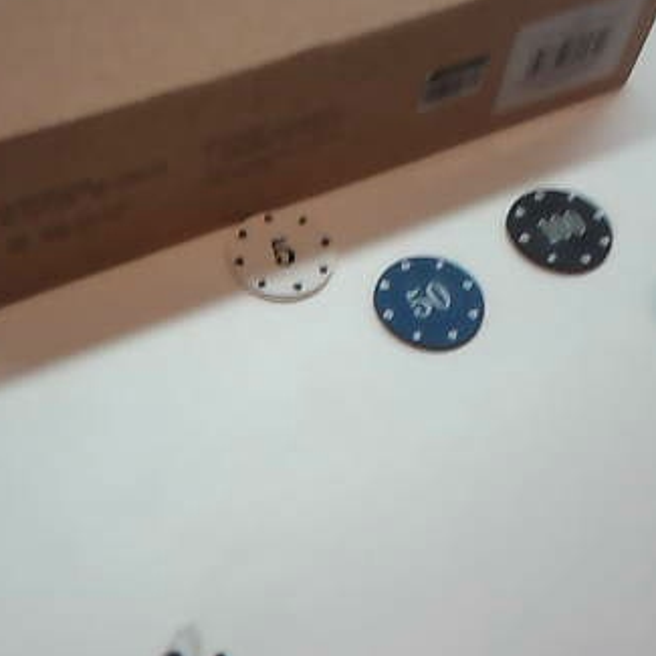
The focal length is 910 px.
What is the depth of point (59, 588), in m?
0.251
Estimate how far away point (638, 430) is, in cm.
29.2
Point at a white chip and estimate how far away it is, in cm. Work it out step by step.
Position in the image: (279, 257)
Endpoints: (232, 268), (332, 243)
Span in the image = √((332 - 232)² + (268 - 243)²) = 103 px
Physical span ≈ 3.7 cm
Depth = focal length · physical span / span in the image = 910 · 3.7 / 103 = 32.7 cm
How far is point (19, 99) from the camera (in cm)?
26.0
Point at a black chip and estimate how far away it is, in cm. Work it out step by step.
Position in the image: (558, 231)
Endpoints: (513, 207), (605, 253)
Span in the image = √((605 - 513)² + (253 - 207)²) = 103 px
Physical span ≈ 3.7 cm
Depth = focal length · physical span / span in the image = 910 · 3.7 / 103 = 32.7 cm
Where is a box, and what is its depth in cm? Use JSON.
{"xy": [59, 130], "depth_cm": 25.7}
